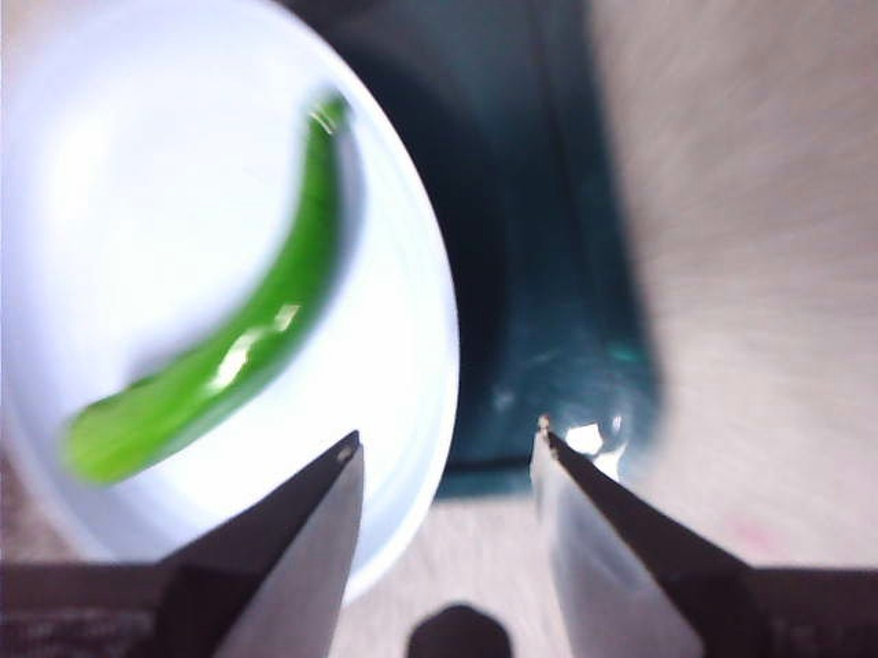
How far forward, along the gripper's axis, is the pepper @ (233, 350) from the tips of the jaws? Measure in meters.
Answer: roughly 0.070 m
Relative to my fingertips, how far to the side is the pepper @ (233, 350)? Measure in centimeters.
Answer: left: 6.7 cm
